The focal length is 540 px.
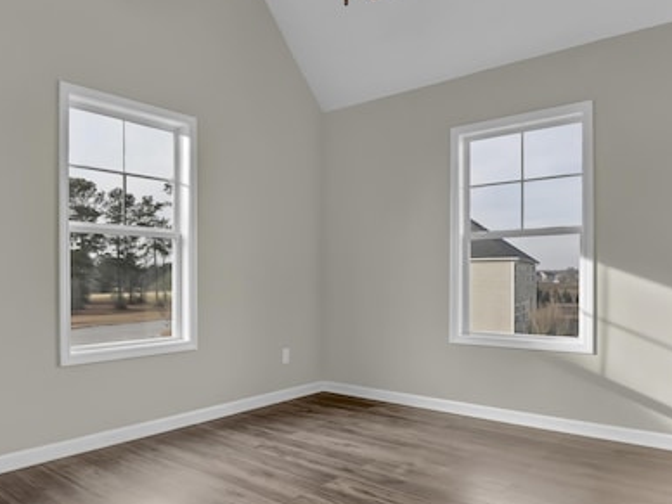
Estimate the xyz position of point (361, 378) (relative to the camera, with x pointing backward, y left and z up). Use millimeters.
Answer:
(-4884, -207, -1140)

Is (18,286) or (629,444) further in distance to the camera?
(629,444)

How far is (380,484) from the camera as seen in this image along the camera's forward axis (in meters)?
2.83

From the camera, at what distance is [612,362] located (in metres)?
3.76

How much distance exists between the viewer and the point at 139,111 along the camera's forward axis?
3.57 meters

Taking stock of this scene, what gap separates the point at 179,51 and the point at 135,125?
659mm

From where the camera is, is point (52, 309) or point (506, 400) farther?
point (506, 400)

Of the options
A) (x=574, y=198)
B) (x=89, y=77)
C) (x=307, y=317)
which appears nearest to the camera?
(x=89, y=77)

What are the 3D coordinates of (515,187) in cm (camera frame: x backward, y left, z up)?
(-426, -133, 48)

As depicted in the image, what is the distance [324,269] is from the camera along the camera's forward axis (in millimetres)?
5151

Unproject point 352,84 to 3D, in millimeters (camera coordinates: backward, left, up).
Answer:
(-4857, -125, 1482)

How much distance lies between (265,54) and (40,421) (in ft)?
10.9

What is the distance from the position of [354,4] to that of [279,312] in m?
2.56

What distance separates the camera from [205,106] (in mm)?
4049

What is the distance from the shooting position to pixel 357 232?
16.2 ft

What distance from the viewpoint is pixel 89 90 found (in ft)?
10.7

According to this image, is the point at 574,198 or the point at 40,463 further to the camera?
the point at 574,198

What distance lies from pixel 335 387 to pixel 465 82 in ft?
9.39

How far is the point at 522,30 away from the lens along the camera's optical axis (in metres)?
3.97

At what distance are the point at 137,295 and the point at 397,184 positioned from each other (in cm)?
235

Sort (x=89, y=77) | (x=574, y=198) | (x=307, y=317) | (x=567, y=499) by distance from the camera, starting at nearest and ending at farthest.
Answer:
1. (x=567, y=499)
2. (x=89, y=77)
3. (x=574, y=198)
4. (x=307, y=317)

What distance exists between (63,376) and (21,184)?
1.17 meters

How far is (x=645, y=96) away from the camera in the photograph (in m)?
3.71
